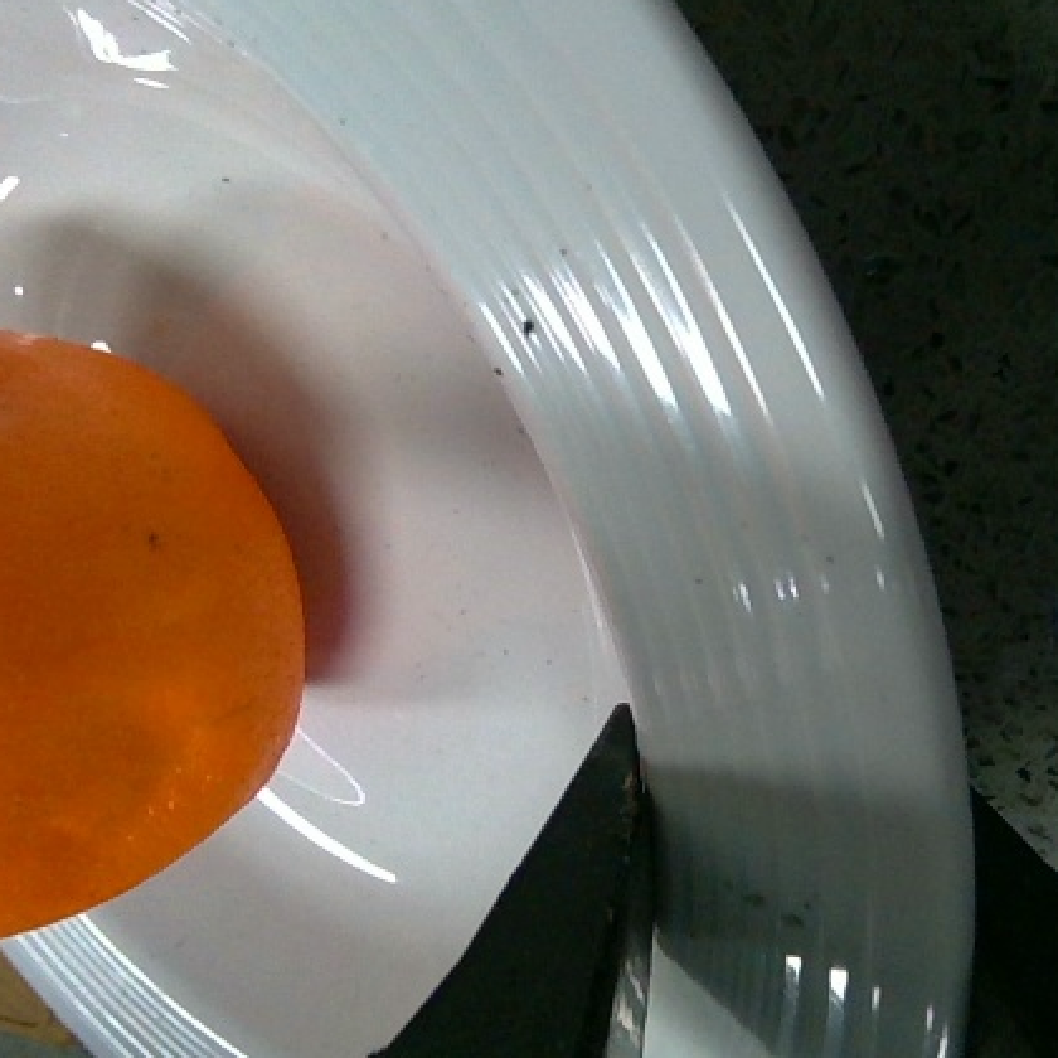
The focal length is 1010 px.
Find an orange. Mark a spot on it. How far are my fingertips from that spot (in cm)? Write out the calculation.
Where the fingertips would meet: at (732, 731), depth: about 10.0 cm
Orange: at (51, 648), depth: about 9.7 cm
Forward = object depth - fingertip depth = 9.7 - 10.0 = -0.3 cm
Right of the fingertips: about -6.7 cm
Down from the fingertips: about -0.8 cm
Distance = sqrt(forward^2 + right^2 + down^2) = sqrt((-0.3)^2 + (-6.7)^2 + (-0.8)^2) = 6.8 cm
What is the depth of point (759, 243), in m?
0.062
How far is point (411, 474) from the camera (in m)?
0.125
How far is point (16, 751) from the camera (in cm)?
9.6
